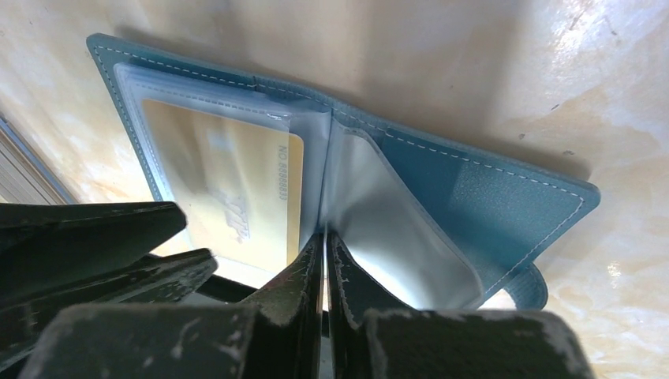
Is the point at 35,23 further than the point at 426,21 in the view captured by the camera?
Yes

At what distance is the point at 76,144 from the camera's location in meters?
0.17

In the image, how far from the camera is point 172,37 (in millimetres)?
107

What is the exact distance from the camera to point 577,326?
0.14m

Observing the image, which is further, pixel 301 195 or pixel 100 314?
pixel 301 195

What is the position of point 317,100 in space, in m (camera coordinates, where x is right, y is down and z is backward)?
(-0.005, -0.027, -0.102)

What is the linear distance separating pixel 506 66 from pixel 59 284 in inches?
5.75

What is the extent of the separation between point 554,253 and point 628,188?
1.31 inches

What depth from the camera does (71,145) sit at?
174 millimetres

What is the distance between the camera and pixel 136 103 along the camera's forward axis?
0.362 ft

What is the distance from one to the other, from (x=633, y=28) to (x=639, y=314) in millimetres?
107

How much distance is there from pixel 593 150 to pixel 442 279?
5.9 cm

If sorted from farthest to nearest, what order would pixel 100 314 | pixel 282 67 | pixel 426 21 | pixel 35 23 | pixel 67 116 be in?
pixel 67 116 → pixel 35 23 → pixel 282 67 → pixel 426 21 → pixel 100 314

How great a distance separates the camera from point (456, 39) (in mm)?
80

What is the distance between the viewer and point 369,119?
100mm

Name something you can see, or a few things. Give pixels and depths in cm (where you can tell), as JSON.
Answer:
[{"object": "card holder", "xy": [489, 198], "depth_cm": 10.2}, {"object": "empty clear sleeve", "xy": [395, 238]}]

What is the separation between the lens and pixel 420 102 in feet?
0.31

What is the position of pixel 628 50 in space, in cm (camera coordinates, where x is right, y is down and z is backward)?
(6.1, -3.0, -7.1)
